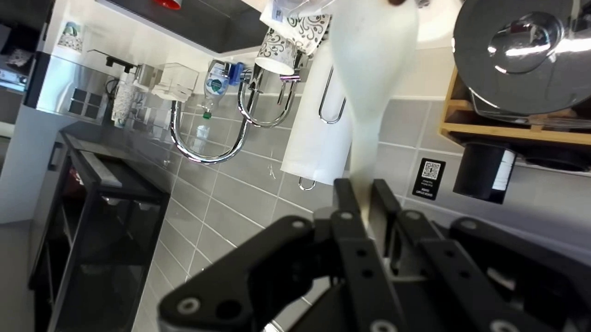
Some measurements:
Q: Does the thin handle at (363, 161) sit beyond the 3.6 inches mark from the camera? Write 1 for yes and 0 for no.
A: 1
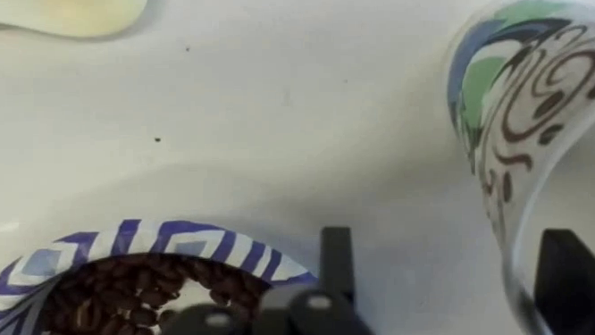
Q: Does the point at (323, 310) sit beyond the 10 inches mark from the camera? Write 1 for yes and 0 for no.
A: 0
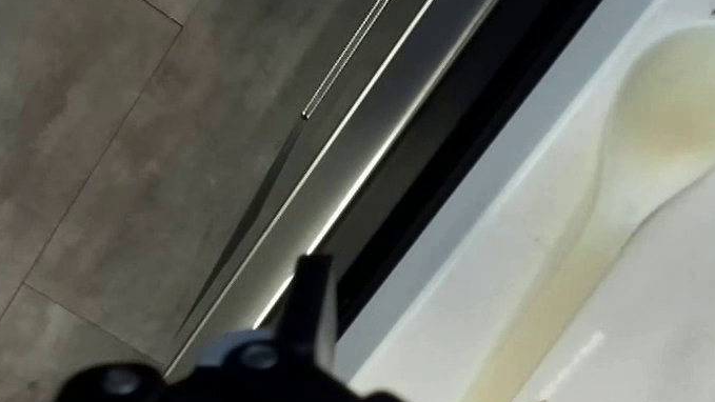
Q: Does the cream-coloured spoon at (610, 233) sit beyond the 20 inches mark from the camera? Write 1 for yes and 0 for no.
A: 0
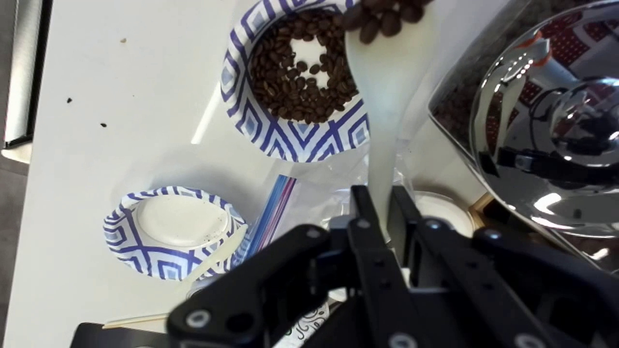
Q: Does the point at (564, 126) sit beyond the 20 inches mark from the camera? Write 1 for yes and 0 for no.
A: 0
